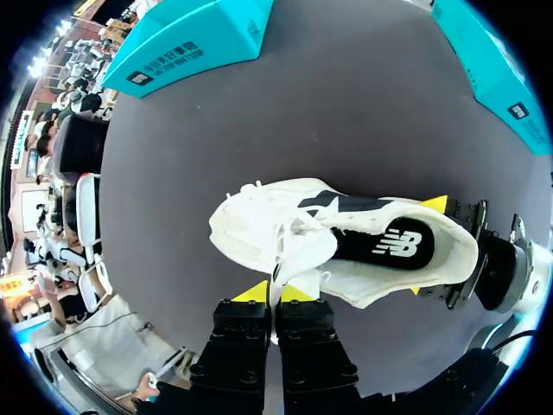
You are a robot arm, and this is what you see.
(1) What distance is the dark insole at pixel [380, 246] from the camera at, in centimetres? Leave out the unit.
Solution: 17.1
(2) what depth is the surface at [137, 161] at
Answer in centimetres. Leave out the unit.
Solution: 32.6
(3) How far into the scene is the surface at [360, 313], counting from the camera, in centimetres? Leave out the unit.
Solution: 21.6
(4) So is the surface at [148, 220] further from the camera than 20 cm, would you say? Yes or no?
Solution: yes
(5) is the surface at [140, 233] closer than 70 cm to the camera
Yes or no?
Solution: yes
